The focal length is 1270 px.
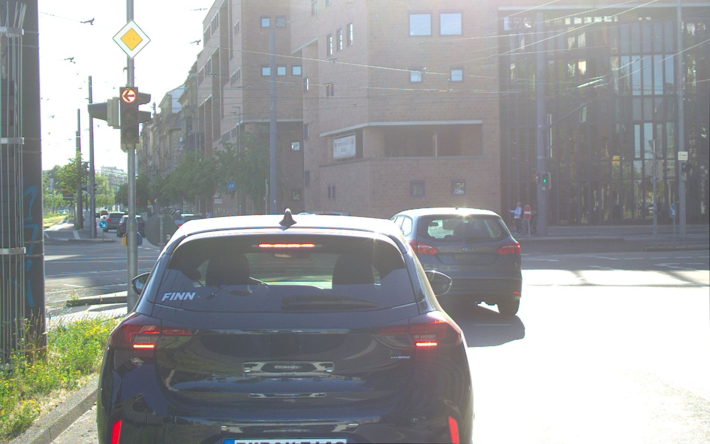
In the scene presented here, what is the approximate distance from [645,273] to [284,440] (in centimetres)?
2381

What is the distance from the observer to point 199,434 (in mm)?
5318

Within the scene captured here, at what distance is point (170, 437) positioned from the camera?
5.36 meters

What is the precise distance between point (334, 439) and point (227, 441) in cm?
47

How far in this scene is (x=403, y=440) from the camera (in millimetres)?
5351

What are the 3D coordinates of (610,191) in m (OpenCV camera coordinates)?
(14.69, -1.46, 72.16)

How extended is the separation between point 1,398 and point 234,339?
155 inches

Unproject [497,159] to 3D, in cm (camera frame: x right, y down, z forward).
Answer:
(853, -339, 7450)

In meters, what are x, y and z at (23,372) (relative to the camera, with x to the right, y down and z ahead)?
(-2.53, 1.18, 9.75)

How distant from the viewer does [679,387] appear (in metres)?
10.7

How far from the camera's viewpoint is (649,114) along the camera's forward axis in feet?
235

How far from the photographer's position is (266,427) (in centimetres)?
524

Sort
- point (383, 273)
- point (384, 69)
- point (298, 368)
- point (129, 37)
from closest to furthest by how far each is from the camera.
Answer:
point (298, 368) → point (383, 273) → point (129, 37) → point (384, 69)

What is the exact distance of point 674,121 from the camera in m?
71.2

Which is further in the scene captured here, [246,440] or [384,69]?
[384,69]

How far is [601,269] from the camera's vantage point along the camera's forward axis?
29.6 meters

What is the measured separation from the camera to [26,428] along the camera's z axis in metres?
7.90

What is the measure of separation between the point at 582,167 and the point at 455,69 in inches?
370

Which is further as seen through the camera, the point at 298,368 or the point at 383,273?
the point at 383,273

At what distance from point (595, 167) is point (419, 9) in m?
14.0

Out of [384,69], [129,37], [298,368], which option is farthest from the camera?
[384,69]

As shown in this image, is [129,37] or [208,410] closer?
[208,410]

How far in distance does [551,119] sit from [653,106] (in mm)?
8325
